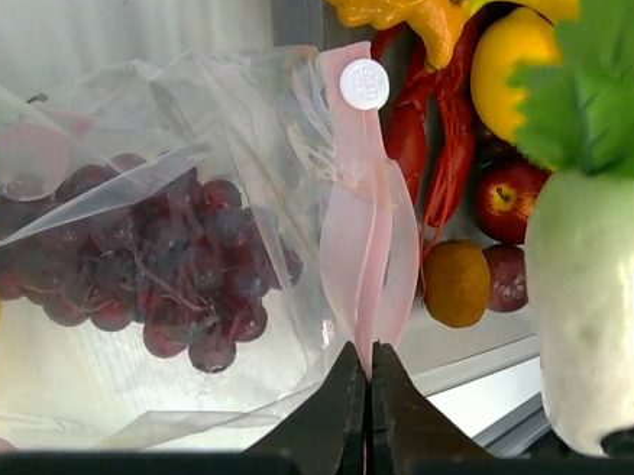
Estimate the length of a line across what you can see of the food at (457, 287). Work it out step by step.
Real size ≈ 6.6 cm
Edge pixels: (457, 241), (457, 326)
Apparent size = 326 − 241 = 85 px
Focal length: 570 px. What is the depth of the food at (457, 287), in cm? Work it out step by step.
Depth = focal length × real size ÷ apparent size = 570 × 6.6 ÷ 85 = 44.3 cm
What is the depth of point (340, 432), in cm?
8.5
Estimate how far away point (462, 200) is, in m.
0.485
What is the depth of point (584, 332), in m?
0.173
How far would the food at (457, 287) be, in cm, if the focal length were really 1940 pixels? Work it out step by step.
Depth = focal length × real size ÷ apparent size = 1940 × 6.6 ÷ 85 = 150.6 cm
